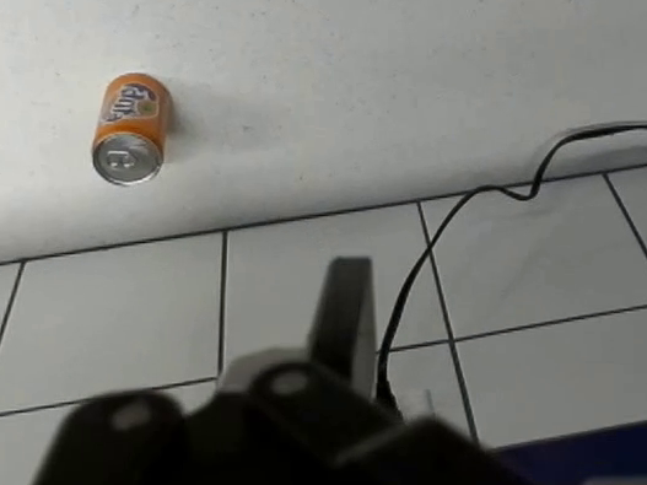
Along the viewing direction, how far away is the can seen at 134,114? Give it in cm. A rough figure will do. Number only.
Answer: 75
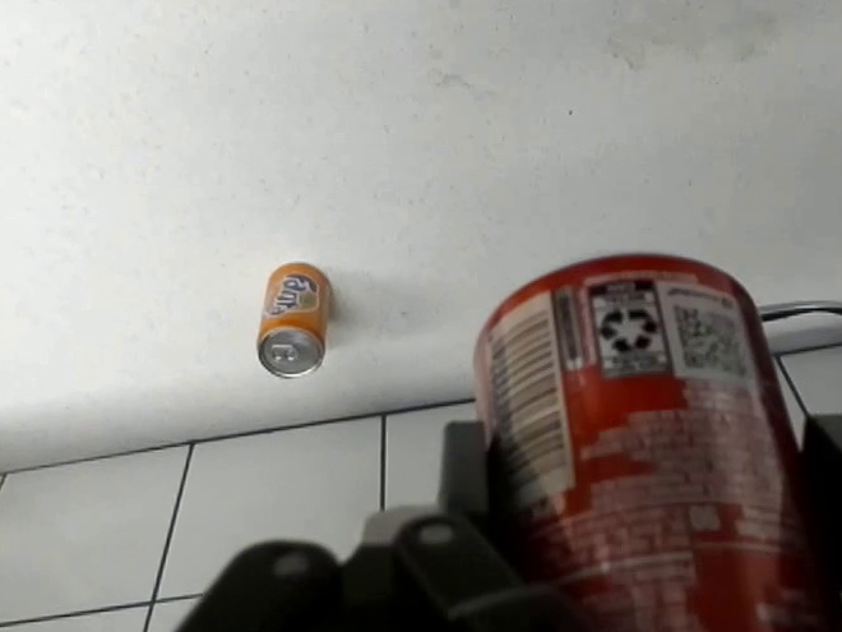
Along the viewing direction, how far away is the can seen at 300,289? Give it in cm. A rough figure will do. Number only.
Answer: 81
